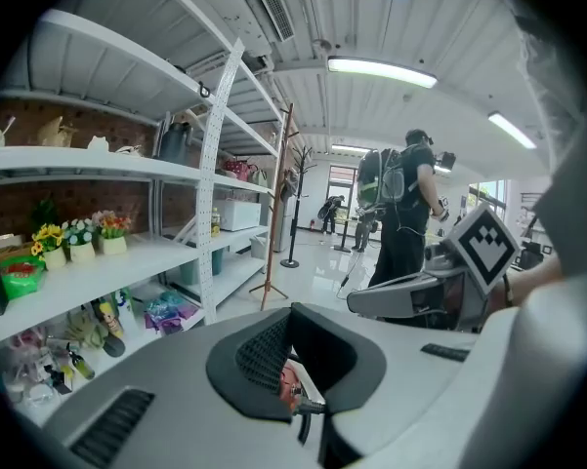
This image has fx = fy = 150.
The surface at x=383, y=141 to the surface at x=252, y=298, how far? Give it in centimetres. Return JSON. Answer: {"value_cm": 405.4}
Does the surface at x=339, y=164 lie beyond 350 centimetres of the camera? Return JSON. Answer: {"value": true}
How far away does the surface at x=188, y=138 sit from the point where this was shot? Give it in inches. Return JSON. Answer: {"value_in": 20.4}
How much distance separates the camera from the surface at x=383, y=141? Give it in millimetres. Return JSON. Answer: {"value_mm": 2841}
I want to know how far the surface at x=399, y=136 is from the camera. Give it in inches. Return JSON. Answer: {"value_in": 103.9}
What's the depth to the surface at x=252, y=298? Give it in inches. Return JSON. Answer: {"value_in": 51.0}
